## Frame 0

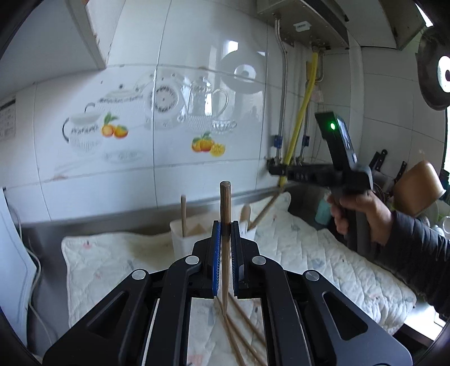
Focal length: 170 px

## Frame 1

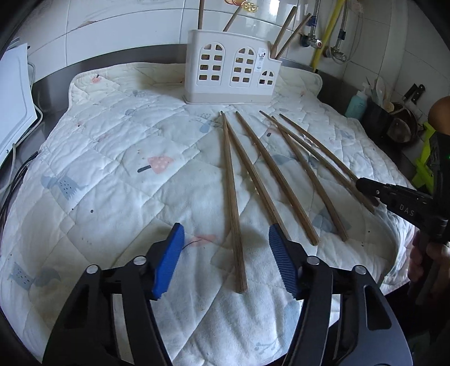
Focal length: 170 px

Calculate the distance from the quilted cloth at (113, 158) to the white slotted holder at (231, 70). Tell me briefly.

Close to 24.4 centimeters.

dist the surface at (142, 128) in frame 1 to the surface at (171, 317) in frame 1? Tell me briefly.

approx 22.5 centimeters

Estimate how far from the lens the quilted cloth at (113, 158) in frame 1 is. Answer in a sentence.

The quilted cloth at (113, 158) in frame 1 sits about 16.6 centimeters away.

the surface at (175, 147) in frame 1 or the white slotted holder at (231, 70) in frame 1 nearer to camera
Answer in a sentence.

The surface at (175, 147) in frame 1 is closer.

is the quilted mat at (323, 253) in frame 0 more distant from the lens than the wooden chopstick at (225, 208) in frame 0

Yes

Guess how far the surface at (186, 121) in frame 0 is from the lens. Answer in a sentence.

The surface at (186, 121) in frame 0 sits about 40.3 centimeters away.

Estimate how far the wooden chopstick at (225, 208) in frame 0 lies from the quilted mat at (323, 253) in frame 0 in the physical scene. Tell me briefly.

roughly 46.8 centimeters

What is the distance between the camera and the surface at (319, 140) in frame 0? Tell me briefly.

Maybe 68.0 centimeters.

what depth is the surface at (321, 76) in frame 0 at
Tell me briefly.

Roughly 49.1 centimeters.

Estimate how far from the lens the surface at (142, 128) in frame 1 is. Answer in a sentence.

That's 21.5 centimeters.

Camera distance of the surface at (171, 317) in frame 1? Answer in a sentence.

The camera is 7.9 centimeters from the surface at (171, 317) in frame 1.

